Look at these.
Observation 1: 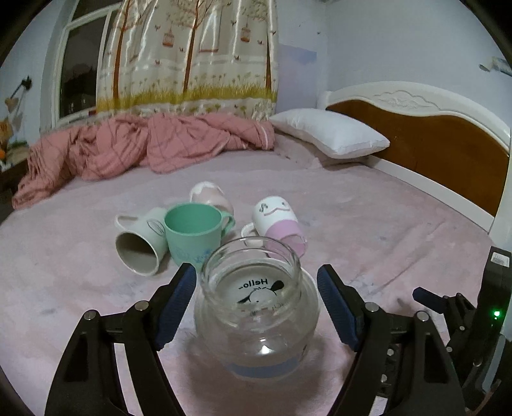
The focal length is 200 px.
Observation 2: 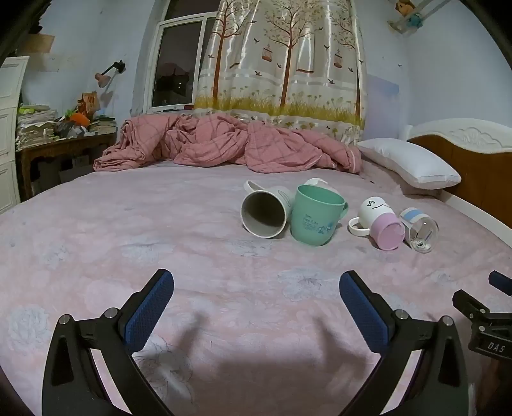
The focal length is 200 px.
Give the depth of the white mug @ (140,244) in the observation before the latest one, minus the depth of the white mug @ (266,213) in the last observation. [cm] -8.8 cm
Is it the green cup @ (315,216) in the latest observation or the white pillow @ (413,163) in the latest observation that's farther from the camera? the white pillow
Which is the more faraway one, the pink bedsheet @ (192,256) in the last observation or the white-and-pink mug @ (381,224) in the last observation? the white-and-pink mug
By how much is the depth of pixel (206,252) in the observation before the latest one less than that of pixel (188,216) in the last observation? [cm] 10.6 cm
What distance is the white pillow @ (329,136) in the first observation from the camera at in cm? roughly 72.9 cm
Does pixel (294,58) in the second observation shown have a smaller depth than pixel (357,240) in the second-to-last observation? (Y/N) N
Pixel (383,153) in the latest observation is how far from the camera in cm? roughly 86.3 cm
